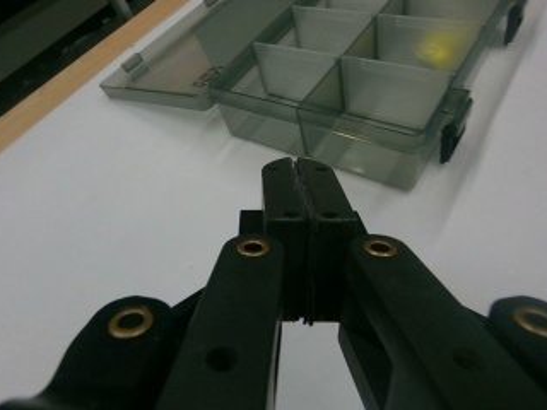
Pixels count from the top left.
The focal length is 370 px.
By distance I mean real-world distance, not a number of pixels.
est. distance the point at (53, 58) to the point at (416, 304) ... 2236 mm.
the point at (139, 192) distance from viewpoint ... 239 mm.
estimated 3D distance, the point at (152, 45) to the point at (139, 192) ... 175 mm.
